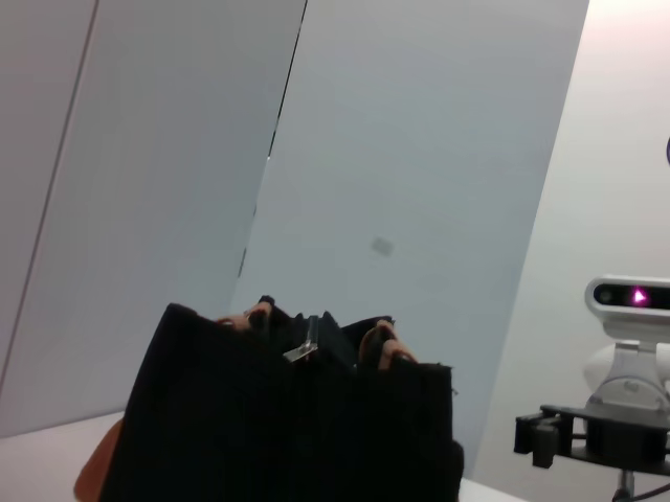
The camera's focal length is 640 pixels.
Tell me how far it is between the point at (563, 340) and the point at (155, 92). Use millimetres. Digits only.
1797
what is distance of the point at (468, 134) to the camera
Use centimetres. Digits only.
93.0
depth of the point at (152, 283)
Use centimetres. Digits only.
77.2
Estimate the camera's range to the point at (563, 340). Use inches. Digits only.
83.8
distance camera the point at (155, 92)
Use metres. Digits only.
0.683
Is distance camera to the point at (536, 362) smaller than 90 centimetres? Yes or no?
No.
